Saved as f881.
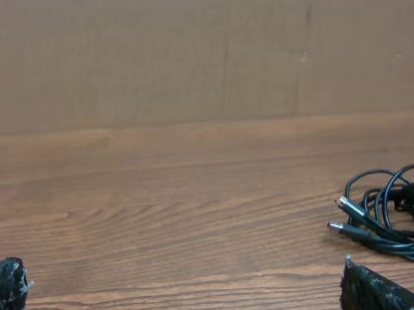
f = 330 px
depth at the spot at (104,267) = 31 cm
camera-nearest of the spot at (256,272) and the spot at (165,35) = The spot at (256,272)
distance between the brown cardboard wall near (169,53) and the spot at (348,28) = 33 cm
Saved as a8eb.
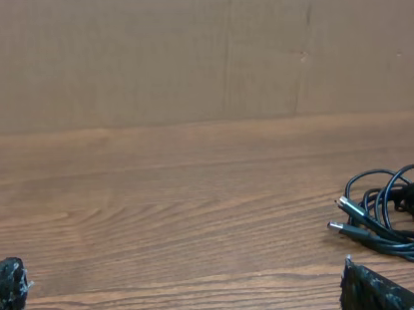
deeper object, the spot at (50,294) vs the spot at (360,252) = The spot at (360,252)
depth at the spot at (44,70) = 55 cm
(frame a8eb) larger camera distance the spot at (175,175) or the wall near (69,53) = The wall near (69,53)
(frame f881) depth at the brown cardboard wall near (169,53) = 57 cm
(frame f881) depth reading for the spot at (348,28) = 61 cm
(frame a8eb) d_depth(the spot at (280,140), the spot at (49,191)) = 14 cm
